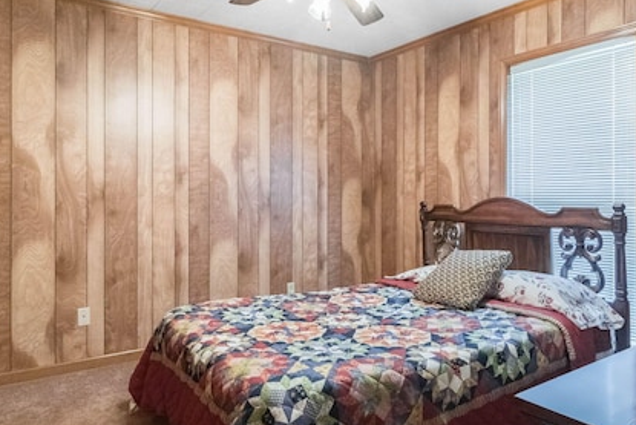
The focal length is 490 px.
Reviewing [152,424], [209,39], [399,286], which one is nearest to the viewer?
[152,424]

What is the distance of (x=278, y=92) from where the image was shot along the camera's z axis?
412 cm

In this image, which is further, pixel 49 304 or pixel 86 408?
pixel 49 304

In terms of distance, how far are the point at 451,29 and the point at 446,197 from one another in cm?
131

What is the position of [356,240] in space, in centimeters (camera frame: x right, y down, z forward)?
(37, 26, 454)

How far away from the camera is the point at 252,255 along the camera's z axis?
4.05m

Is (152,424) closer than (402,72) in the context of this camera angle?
Yes

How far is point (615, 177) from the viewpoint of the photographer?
2.79 meters

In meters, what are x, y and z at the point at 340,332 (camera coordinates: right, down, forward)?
(0.11, 0.55, 2.25)

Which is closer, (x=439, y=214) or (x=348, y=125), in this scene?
(x=439, y=214)

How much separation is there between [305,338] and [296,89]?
261 centimetres

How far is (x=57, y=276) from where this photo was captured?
3365mm

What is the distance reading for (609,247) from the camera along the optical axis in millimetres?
2816

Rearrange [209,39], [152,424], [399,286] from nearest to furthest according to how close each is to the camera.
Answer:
[152,424], [399,286], [209,39]

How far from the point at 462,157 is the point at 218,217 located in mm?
1959

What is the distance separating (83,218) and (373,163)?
7.94 ft

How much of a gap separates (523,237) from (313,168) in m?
1.90

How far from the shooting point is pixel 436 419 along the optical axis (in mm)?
1806

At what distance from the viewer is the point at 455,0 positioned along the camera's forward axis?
319cm

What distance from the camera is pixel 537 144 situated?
3.23 metres

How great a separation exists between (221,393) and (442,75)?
9.93ft

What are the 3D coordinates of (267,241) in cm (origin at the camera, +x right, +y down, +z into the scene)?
(-41, 24, 411)

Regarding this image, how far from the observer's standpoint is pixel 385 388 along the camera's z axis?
1719mm
